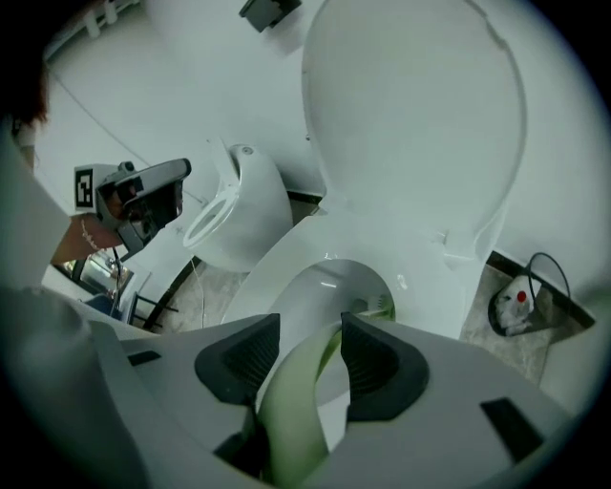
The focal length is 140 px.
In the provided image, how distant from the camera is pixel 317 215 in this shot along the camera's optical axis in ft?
0.991

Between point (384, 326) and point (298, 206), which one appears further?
point (298, 206)

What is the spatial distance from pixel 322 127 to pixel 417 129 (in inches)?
6.96

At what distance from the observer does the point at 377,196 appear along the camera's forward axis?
0.263 meters

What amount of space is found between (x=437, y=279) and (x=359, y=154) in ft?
0.800

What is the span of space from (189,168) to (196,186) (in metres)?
1.267

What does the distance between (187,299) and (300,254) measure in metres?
1.323

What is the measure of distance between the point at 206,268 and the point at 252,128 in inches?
45.40

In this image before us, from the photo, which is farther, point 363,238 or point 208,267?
point 208,267

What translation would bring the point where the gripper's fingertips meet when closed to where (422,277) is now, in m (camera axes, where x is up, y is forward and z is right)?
(0.004, 0.067, 0.176)

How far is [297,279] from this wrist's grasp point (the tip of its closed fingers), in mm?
187

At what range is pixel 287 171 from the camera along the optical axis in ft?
3.079

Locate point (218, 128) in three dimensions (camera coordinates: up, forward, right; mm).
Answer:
(983, 927, -749)

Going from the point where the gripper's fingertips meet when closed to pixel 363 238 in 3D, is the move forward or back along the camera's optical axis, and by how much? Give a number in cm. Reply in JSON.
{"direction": "forward", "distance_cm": 14.5}

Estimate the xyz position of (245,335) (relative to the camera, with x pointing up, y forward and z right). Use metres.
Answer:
(-0.052, 0.070, -0.034)

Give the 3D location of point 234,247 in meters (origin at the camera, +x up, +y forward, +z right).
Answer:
(-0.022, 0.684, -0.360)

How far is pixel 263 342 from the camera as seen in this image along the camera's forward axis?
0.083 metres

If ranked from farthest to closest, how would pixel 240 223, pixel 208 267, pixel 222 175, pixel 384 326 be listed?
pixel 208 267, pixel 222 175, pixel 240 223, pixel 384 326

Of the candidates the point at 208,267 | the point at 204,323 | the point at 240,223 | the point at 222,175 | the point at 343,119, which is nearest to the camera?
the point at 343,119

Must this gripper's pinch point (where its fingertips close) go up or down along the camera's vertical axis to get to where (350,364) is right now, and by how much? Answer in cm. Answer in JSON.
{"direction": "down", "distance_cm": 3.8}

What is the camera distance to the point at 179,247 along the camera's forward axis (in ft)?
3.659

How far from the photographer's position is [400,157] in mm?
186

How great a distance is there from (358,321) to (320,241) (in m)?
0.205

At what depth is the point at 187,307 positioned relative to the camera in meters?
0.960

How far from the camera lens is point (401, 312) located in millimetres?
176

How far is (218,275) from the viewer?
3.333ft

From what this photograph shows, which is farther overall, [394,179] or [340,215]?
[340,215]
